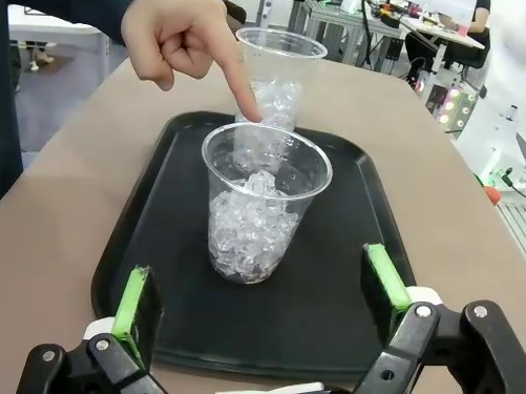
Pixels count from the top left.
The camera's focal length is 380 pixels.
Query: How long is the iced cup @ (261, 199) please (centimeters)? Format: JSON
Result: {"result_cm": 11.3}
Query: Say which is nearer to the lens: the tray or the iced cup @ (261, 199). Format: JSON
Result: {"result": "iced cup"}
